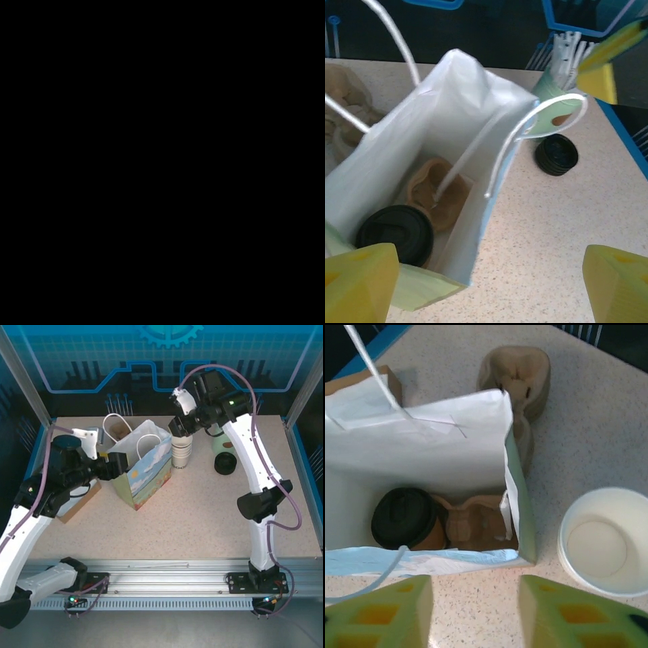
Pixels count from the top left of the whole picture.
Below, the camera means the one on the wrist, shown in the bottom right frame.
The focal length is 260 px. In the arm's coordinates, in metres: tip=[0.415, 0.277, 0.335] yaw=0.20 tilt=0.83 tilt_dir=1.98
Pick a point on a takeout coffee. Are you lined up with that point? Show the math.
Takeout coffee: at (406, 520)
Spot straight below the gripper: (524, 583)
Offset right in the picture ≈ -0.131 m
Offset up in the picture ≈ 0.075 m
Picture right, in the arm's axes = (cos(yaw), sin(yaw)) = (cos(0.20), sin(0.20)) = (0.980, 0.199)
Picture up, in the arm's axes = (-sin(yaw), cos(yaw)) = (-0.199, 0.980)
Move = offset right × picture right + offset up × picture up = -0.131 × (0.980, 0.199) + 0.075 × (-0.199, 0.980) = (-0.143, 0.047) m
Target = tip + move = (0.415, 0.277) + (-0.143, 0.047) = (0.272, 0.324) m
Length of the move = √((-0.143)² + 0.047²) = 0.151 m
Lined up (within 0.02 m)? 0.151 ≥ 0.02, so no
